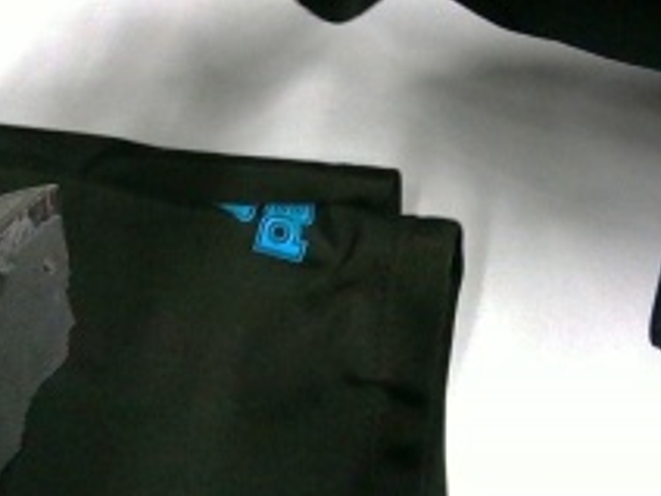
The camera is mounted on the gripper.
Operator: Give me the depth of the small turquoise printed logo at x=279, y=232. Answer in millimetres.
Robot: 176 millimetres
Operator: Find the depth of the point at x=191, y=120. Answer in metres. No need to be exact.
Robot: 0.20 metres
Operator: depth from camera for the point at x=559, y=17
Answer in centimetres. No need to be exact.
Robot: 15 centimetres
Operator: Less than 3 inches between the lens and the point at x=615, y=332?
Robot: no
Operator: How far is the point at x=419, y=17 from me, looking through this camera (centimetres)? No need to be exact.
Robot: 23 centimetres
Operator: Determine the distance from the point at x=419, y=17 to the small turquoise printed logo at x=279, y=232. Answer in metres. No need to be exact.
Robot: 0.10 metres
